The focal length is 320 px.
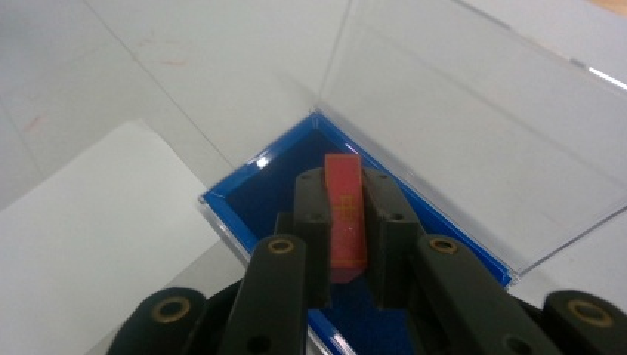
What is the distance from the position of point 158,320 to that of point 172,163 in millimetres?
160

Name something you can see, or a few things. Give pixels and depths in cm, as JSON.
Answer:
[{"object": "lid", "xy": [473, 126], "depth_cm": 20.4}]

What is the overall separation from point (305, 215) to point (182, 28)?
0.243 metres

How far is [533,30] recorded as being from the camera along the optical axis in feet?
0.822

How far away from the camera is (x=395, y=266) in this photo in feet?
0.248

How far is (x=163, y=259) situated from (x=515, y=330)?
0.544ft

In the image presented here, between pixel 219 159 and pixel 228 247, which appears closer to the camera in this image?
pixel 228 247

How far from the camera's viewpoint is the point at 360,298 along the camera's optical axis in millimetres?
144

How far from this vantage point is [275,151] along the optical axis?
0.593 ft

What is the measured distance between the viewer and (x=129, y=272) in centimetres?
16.8

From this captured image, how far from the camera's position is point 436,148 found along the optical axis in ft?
0.647

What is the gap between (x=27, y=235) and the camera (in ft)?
0.589

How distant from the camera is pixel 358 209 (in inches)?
3.65

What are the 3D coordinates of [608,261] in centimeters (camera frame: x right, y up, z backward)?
(15.1, -4.3, -16.3)

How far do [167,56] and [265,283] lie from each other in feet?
0.779

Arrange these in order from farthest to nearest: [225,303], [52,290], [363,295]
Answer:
[52,290] > [363,295] > [225,303]

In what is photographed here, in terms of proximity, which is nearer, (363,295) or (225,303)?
(225,303)

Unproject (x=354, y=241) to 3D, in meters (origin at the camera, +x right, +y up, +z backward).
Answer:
(0.011, -0.018, -0.088)
